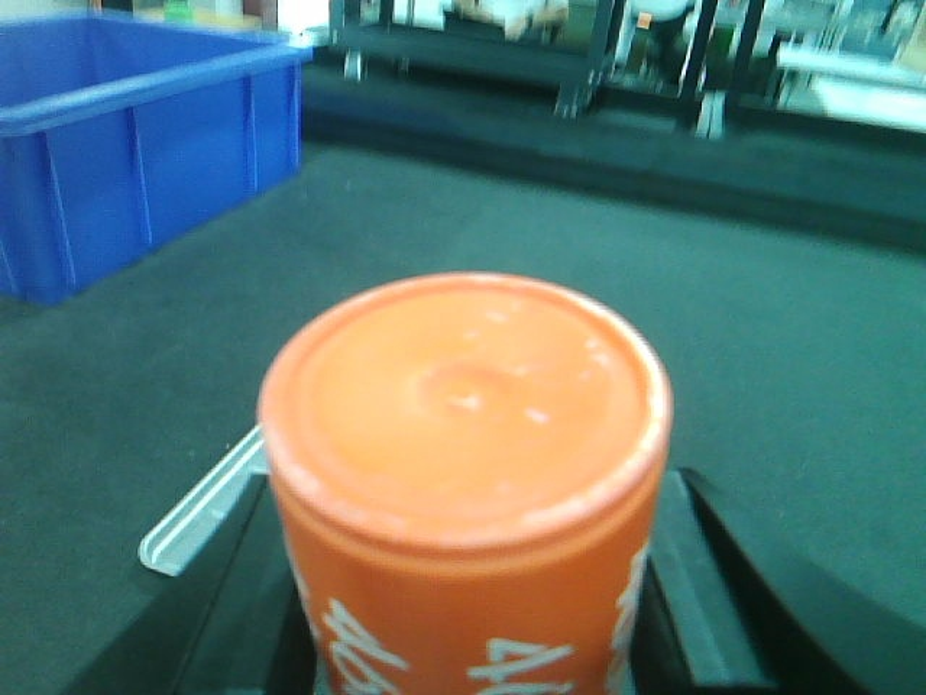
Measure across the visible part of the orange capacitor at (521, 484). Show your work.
Real span ≈ 4.0 cm
Opposite edges: (271, 484), (659, 484)
Apparent span = 659 - 271 = 388 px
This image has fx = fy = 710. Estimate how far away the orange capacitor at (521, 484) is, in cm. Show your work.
Depth = focal length · real span / apparent span = 710 · 4.0 / 388 = 7.3 cm
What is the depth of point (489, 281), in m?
0.093
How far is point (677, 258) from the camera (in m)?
0.834
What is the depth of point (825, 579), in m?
0.077
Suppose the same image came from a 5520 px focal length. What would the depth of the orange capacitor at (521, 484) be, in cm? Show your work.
Depth = focal length · real span / apparent span = 5520 · 4.0 / 388 = 56.9 cm
